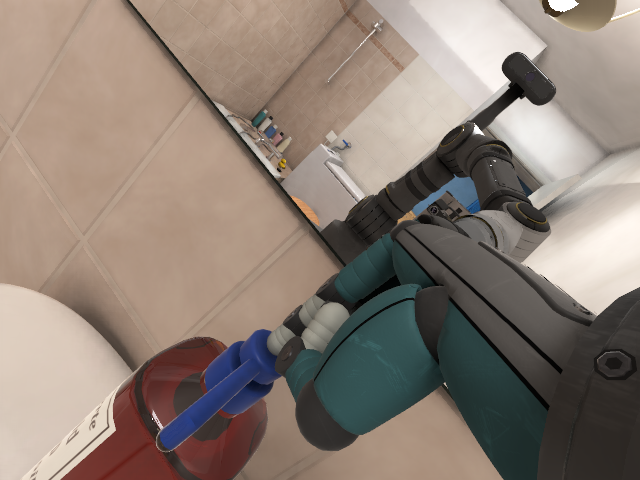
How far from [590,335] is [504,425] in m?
0.02

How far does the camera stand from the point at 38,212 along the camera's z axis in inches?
14.26

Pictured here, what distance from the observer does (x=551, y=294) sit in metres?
0.06

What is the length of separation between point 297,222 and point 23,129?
0.33 meters

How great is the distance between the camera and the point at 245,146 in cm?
27.7

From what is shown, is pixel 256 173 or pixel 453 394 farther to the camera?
pixel 256 173

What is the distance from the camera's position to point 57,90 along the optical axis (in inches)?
13.32

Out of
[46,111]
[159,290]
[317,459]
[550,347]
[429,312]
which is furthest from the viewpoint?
[46,111]

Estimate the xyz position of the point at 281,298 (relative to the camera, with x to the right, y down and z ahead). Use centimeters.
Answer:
(-3.2, 4.8, 27.6)

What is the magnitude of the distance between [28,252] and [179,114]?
24.8 cm

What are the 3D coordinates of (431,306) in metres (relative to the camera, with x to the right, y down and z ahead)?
(0.025, 0.015, 0.075)

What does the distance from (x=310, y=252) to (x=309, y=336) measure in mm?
150

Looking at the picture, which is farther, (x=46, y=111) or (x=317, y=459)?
(x=46, y=111)

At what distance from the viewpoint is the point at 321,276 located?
0.26 meters

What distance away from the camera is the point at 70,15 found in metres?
0.33

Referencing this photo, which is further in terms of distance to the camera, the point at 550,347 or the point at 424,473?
the point at 424,473

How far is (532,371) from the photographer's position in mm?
52

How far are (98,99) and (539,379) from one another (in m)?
0.40

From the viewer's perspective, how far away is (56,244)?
35.7cm

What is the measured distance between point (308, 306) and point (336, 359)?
0.06 m

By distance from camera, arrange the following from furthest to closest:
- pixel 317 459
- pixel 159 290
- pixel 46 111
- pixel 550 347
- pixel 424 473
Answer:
pixel 46 111 → pixel 159 290 → pixel 317 459 → pixel 424 473 → pixel 550 347

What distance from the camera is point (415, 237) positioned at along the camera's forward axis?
0.10 metres

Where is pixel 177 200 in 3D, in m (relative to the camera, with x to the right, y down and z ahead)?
(-0.128, -0.036, 0.302)
